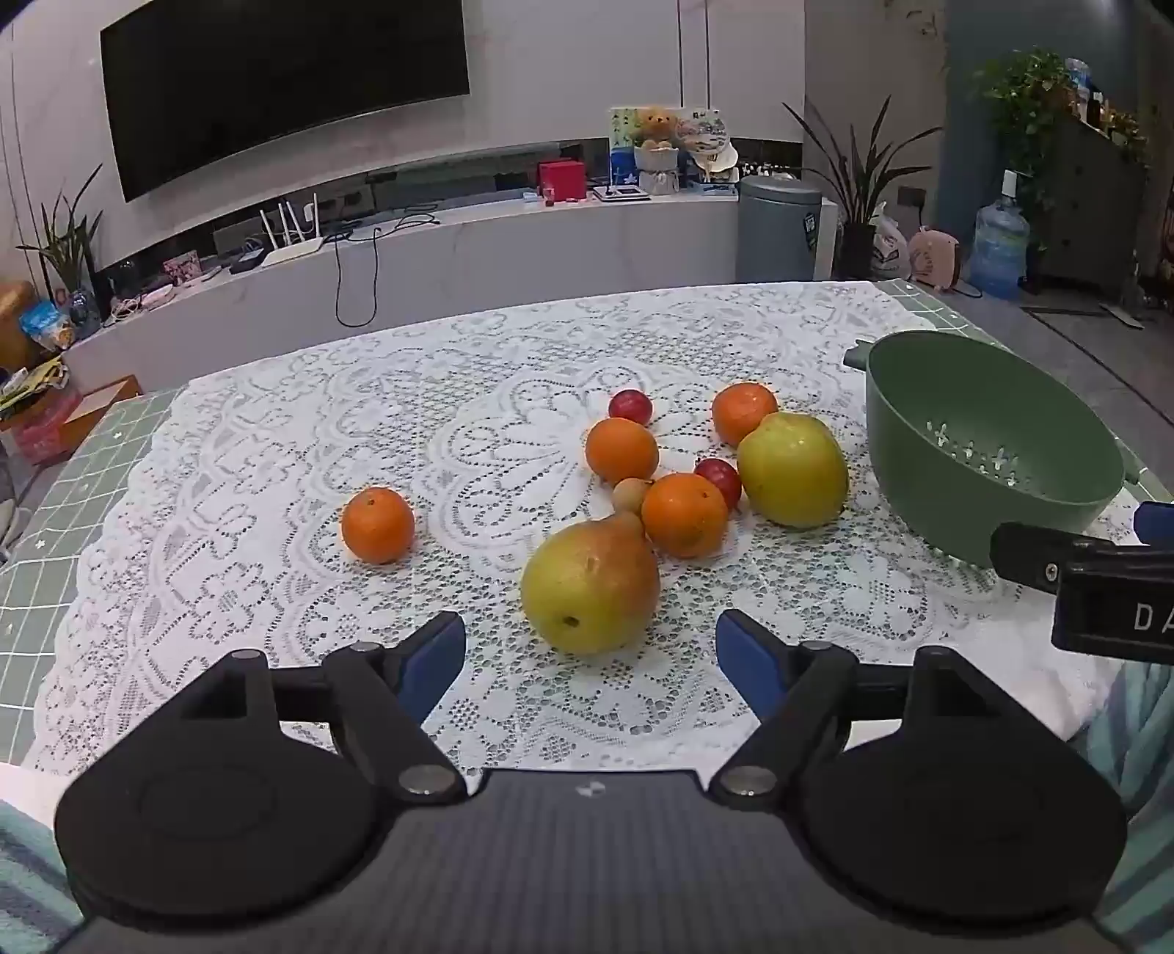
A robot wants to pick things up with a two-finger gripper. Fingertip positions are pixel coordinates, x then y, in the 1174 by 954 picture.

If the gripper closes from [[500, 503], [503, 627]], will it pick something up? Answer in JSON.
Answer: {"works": false, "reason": "slips"}

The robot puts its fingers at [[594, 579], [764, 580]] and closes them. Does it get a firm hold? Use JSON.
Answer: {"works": false, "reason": "finger_hits_object"}

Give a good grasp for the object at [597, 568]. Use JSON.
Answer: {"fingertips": [[504, 605], [682, 591]]}

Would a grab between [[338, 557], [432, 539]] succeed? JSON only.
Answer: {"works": true}

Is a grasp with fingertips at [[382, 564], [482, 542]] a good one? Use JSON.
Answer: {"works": false, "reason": "finger_hits_object"}

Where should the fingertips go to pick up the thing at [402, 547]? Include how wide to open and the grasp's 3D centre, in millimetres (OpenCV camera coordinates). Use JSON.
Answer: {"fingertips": [[338, 567], [429, 515]], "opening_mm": 65, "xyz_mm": [-123, 30, 312]}

